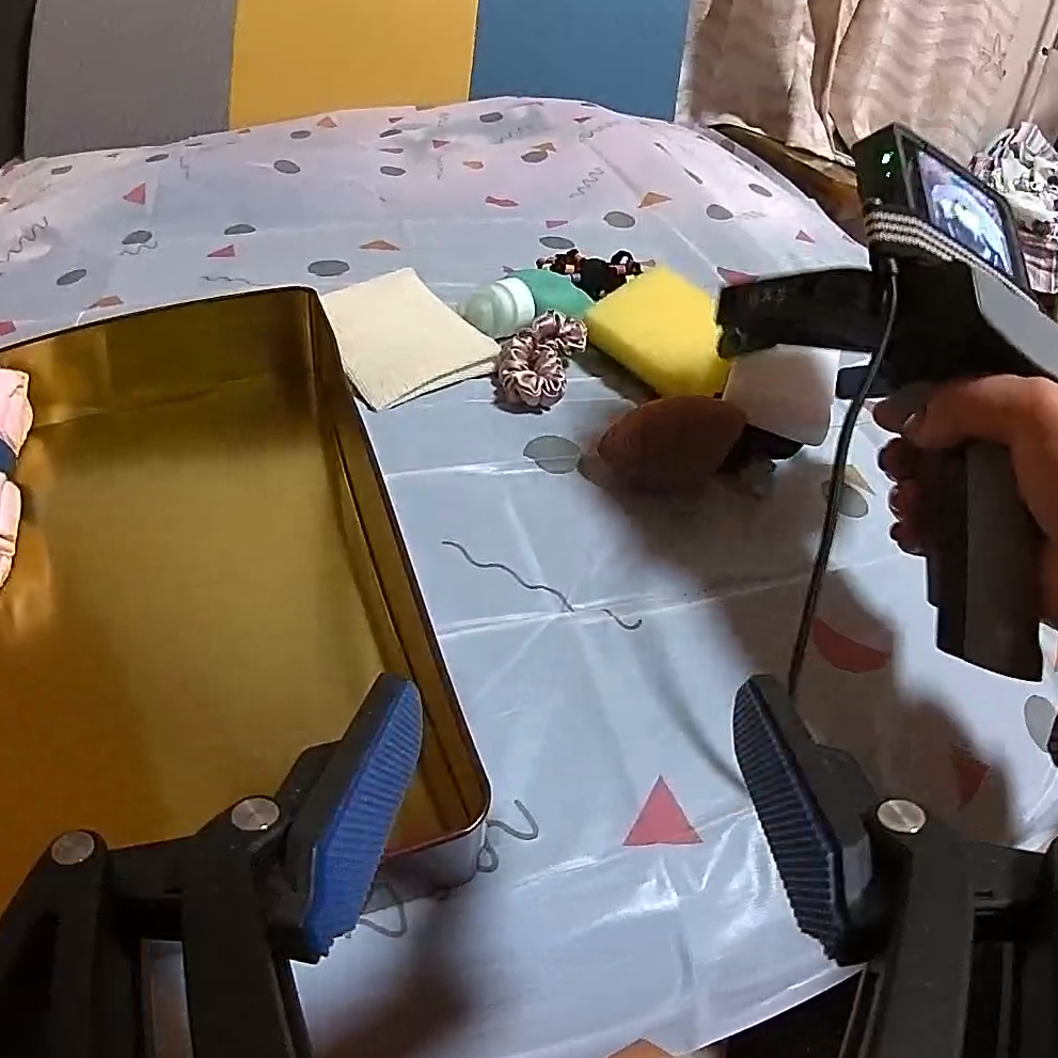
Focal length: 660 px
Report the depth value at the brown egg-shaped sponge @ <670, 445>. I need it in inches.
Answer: 11.9in
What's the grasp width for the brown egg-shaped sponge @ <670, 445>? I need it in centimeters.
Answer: 5.8cm
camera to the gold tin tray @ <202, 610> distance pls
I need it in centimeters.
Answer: 21.7cm
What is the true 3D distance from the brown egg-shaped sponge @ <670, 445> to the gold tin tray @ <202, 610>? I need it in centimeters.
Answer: 21.4cm
